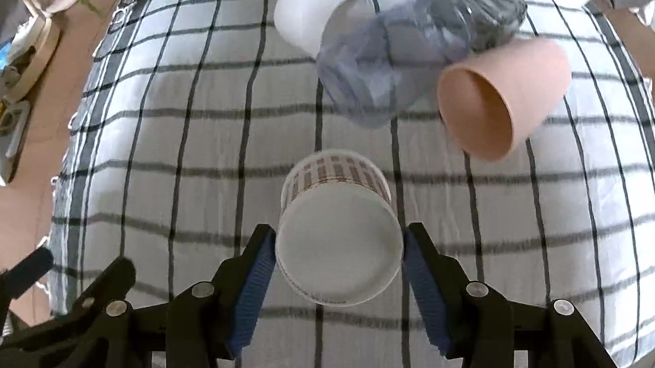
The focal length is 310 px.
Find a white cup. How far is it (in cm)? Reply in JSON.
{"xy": [338, 240], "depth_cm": 10.7}
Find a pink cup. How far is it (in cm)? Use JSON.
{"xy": [532, 75], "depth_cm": 17.4}
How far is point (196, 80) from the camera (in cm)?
26.6
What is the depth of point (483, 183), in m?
0.21
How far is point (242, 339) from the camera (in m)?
0.07
